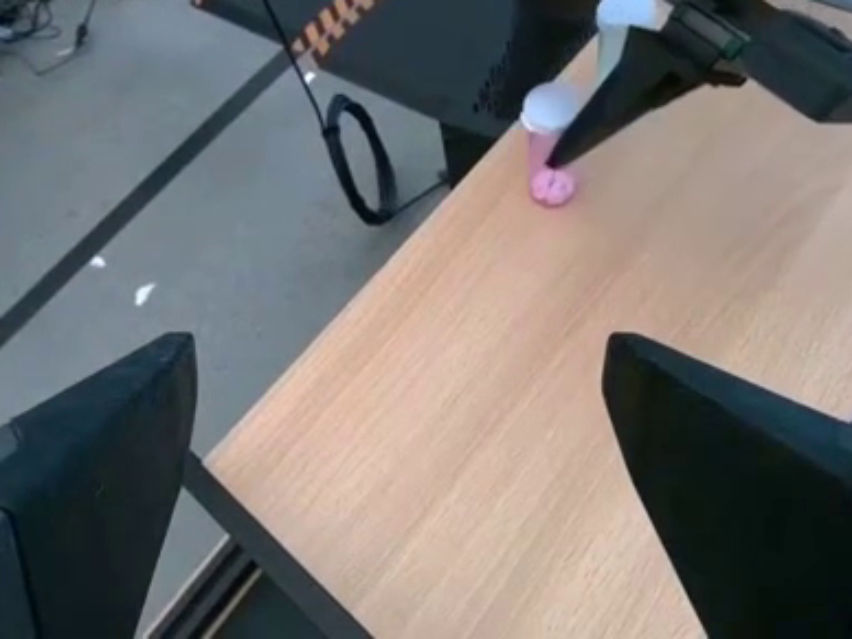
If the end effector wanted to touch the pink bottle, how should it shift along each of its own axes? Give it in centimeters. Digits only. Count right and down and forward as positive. (8.0, -1.2, 21.6)
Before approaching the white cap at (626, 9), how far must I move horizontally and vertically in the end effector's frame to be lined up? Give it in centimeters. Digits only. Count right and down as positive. (9.4, -5.0)
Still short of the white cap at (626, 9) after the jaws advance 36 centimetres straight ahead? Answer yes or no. no
